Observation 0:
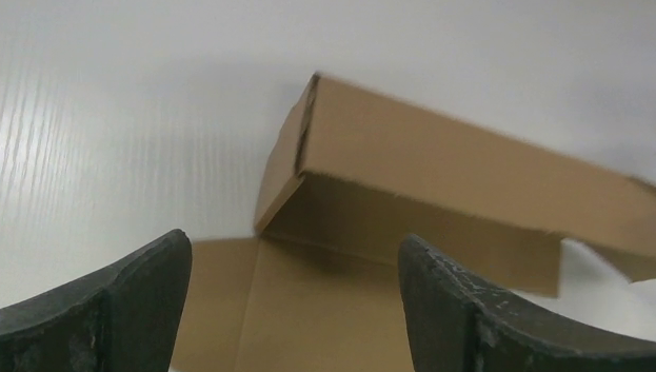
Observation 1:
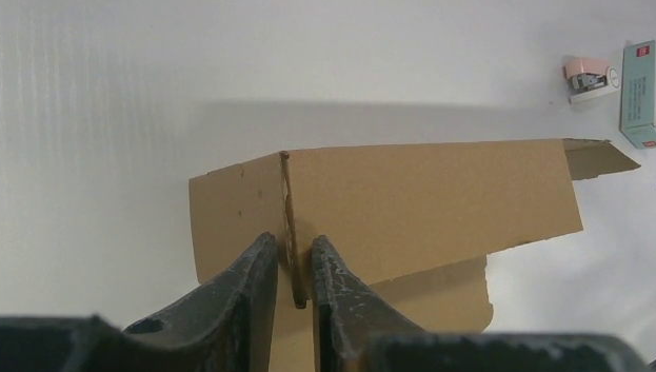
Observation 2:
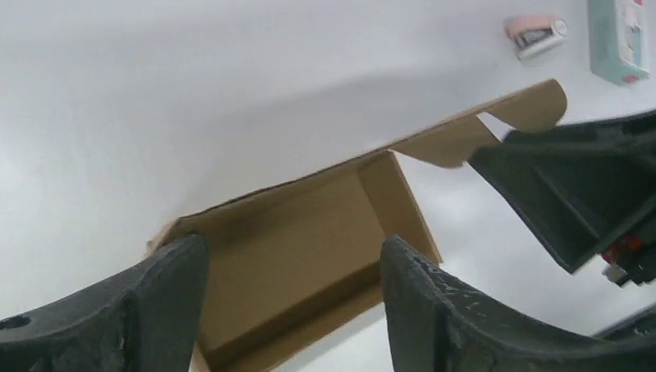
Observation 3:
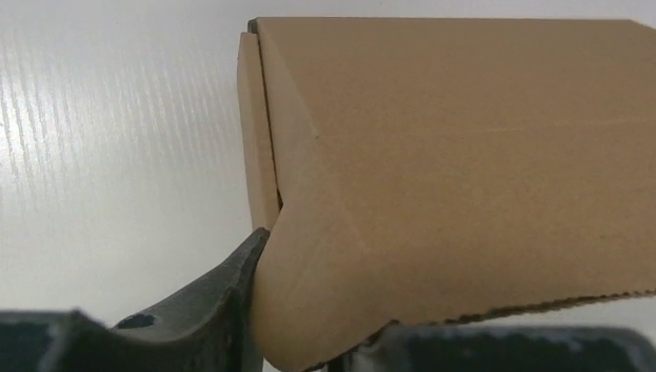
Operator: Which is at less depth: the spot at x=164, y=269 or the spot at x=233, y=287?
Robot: spot at x=233, y=287
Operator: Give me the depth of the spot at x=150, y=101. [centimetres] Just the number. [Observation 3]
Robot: 20
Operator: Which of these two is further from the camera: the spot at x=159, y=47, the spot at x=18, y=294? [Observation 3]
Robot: spot at x=159, y=47
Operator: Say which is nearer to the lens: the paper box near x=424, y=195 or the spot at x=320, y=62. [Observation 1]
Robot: paper box near x=424, y=195
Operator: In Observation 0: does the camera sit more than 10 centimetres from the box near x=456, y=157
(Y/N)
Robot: Y.
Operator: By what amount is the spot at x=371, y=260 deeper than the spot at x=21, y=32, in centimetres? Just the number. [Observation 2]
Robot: 7
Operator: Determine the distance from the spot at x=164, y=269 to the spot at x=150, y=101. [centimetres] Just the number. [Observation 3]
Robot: 7
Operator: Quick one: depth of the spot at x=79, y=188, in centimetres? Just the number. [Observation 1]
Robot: 19
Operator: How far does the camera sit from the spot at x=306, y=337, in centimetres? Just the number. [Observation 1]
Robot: 25
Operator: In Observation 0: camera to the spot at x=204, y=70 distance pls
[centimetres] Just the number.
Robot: 28
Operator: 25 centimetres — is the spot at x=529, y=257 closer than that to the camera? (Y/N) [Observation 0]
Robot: N.
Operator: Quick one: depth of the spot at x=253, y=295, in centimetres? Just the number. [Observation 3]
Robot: 11
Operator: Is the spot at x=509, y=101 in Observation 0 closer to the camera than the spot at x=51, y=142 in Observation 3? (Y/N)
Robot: N.
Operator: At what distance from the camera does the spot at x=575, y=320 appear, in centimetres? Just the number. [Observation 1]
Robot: 43
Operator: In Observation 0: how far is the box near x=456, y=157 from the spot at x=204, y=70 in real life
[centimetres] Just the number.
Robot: 16
